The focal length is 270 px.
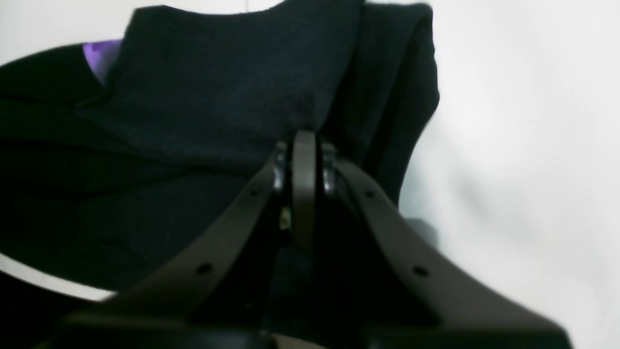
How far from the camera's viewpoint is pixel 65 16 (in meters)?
0.231

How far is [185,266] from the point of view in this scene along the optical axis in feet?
0.192

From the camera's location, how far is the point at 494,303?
0.161ft

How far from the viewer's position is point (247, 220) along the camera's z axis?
0.074 meters

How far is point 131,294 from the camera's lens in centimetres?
5.1

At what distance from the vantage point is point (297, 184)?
96 mm

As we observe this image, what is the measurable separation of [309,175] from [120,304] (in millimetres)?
64

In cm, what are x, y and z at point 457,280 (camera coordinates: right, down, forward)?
(3.0, 2.2, 5.5)

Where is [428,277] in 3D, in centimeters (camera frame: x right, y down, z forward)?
(2.5, 2.1, 5.5)

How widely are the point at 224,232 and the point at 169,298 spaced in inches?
0.85

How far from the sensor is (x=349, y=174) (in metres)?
0.095

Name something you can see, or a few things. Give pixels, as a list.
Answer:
- T-shirt (218, 96)

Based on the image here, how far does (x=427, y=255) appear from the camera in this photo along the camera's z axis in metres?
0.061

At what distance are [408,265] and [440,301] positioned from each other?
10 millimetres
